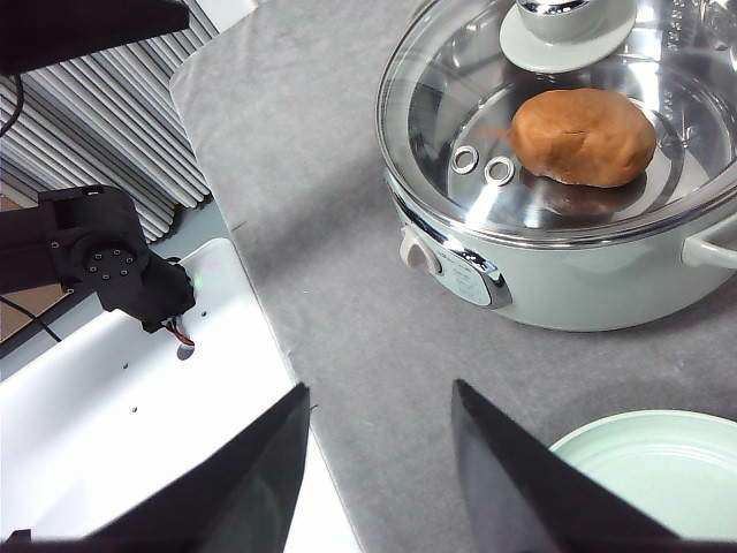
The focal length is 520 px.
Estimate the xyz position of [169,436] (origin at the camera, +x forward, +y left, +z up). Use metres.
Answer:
(0.457, 0.182, -0.141)

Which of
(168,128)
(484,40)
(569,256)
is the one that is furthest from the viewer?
(168,128)

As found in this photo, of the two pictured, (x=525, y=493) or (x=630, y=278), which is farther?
(x=630, y=278)

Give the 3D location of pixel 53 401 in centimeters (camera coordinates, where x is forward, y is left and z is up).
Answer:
(52.6, 32.7, -12.7)

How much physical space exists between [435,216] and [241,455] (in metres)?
0.237

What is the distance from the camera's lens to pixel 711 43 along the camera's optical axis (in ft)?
1.049

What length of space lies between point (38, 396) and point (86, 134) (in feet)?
3.787

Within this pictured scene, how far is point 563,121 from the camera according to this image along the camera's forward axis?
1.093ft

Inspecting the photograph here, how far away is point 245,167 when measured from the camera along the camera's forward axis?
22.95 inches

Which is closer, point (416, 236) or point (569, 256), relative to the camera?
point (569, 256)

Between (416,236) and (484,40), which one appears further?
(484,40)

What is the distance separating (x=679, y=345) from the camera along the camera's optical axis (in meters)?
0.345

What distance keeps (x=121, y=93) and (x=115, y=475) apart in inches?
50.24

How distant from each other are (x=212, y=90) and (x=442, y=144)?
1.311 feet

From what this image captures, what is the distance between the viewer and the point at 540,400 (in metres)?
0.361

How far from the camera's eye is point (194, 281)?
0.533m

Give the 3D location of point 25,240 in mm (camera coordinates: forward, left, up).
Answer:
(373, 251, 25)

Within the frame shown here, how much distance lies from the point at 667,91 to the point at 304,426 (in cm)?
36.7

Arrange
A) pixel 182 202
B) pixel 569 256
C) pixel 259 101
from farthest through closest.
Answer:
pixel 182 202
pixel 259 101
pixel 569 256

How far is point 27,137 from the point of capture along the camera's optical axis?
1382 mm

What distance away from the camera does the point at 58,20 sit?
26.4 cm

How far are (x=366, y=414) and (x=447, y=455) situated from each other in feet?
0.230

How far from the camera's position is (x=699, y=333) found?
344 mm
